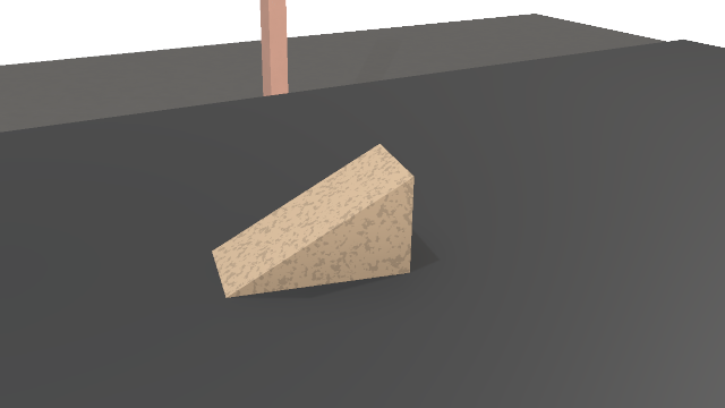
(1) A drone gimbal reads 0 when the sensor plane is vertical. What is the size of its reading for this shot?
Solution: 23°
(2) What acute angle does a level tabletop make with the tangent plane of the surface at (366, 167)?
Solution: 29°
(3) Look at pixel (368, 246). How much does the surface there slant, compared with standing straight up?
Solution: 0°
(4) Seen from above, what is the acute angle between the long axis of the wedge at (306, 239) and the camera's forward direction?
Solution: 72°
